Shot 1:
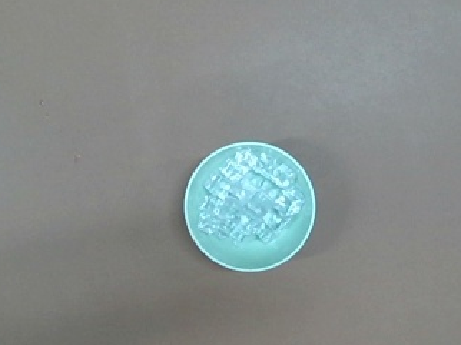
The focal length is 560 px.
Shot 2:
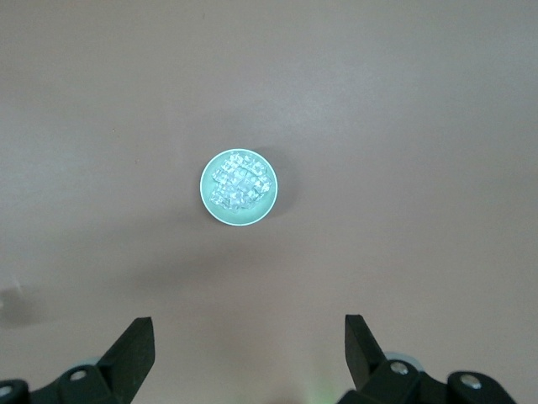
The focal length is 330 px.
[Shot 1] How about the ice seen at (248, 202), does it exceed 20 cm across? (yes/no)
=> no
